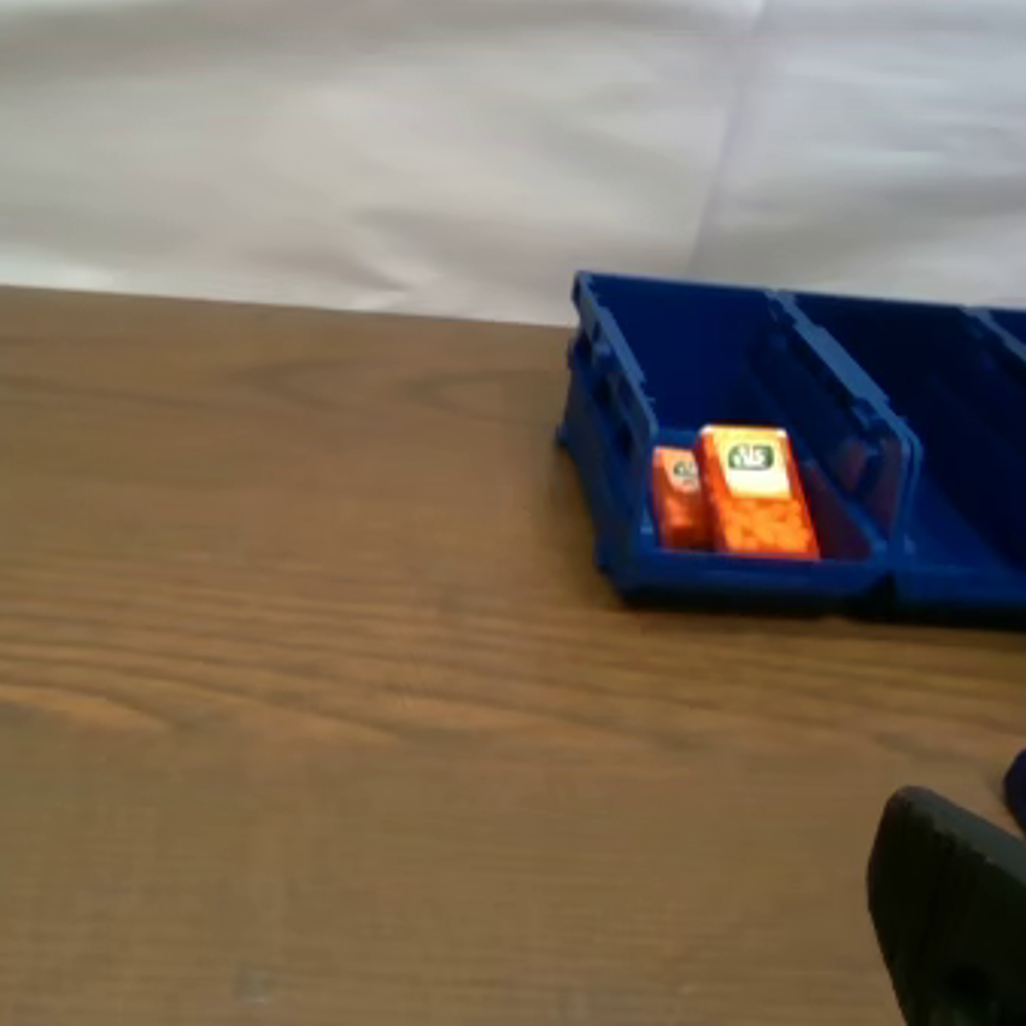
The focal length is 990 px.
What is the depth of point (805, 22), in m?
0.521
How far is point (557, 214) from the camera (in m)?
0.574
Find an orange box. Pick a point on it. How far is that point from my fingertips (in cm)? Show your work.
Where the fingertips would meet: pixel (378, 846), depth ≈ 9.6 cm
Orange box: pixel (757, 508), depth ≈ 38.3 cm
Forward = object depth - fingertip depth = 38.3 - 9.6 = 28.7 cm
Right of the fingertips ≈ 14.9 cm
Down from the fingertips ≈ -2.5 cm
Distance = √(forward² + right² + down²) = √(28.7² + 14.9² + (-2.5)²) = 32.4 cm
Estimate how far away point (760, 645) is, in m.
0.377
